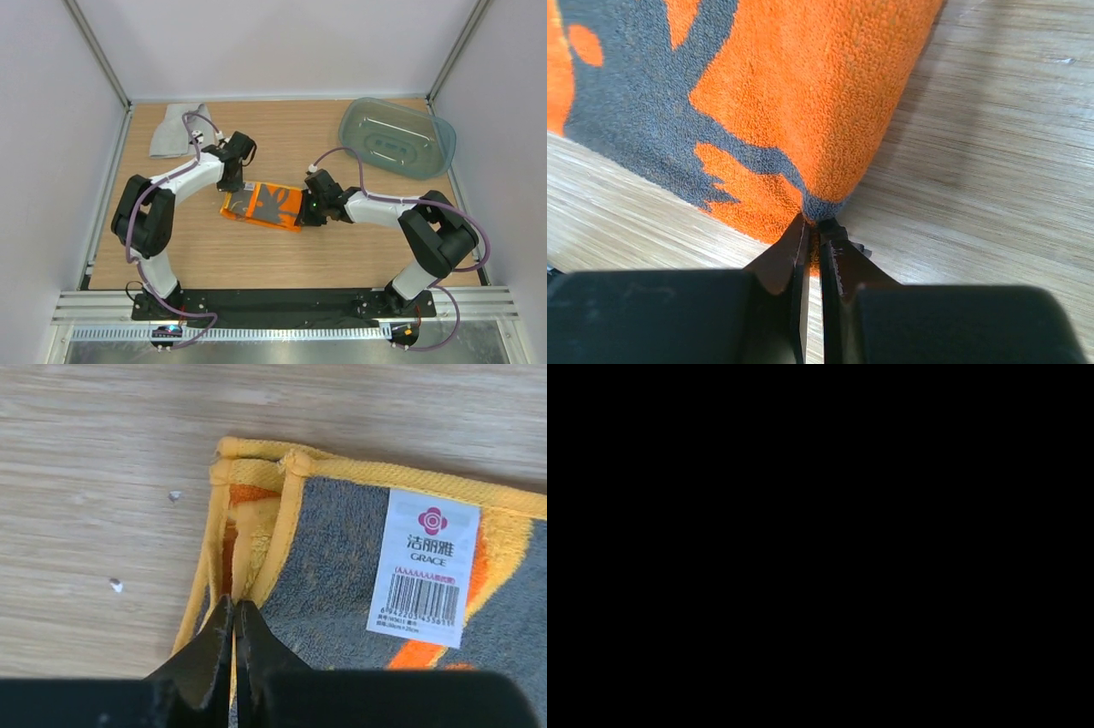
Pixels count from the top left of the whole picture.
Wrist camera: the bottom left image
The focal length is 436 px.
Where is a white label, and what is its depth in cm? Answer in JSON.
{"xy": [430, 566], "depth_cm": 15.6}
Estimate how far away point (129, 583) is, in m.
0.191
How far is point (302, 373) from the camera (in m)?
0.148
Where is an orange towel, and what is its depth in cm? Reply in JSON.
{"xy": [329, 566], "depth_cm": 16.1}
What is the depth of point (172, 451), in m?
0.164
